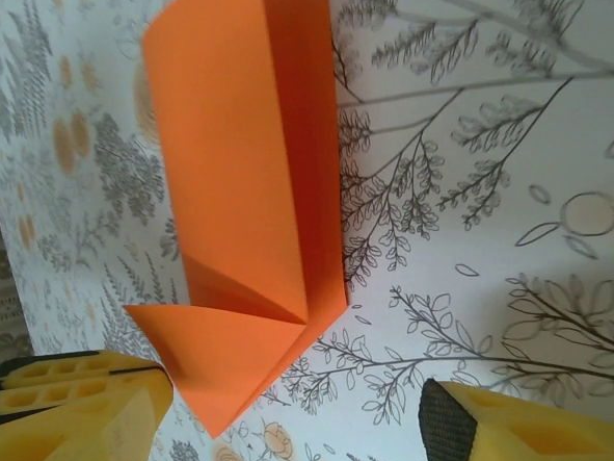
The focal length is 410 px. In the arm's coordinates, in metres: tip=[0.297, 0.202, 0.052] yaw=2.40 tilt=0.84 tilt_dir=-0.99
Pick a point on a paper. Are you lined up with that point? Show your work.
Paper: pixel (240, 185)
Spot straight below the gripper: (389, 342)
Error right in the picture ~ -0.047 m
Error up in the picture ~ 0.044 m
Picture right, in the arm's axes = (cos(yaw), sin(yaw)) = (cos(2.40), sin(2.40)) = (-0.737, 0.675)
Picture up, in the arm's axes = (-sin(yaw), cos(yaw)) = (-0.675, -0.737)
Move = error right * picture right + error up * picture up = -0.047 * (-0.737, 0.675) + 0.044 * (-0.675, -0.737) = (0.005, -0.064) m
New position = tip + move = (0.297, 0.202) + (0.005, -0.064) = (0.302, 0.138) m
Distance to move = sqrt(0.005**2 + (-0.064)**2) = 0.064 m
Lined up (within 0.02 m)? 0.064 >= 0.02, so no
